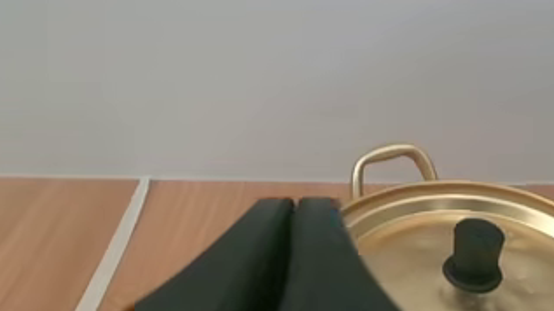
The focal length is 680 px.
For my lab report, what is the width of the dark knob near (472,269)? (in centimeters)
Roughly 2.1 centimeters.
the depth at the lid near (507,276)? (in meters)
Roughly 0.319 meters.
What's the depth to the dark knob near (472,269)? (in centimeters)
Roughly 30.7 centimeters.
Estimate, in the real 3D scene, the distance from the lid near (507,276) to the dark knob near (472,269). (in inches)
Roughly 0.9 inches.
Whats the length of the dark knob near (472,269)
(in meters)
Roughly 0.032 meters.
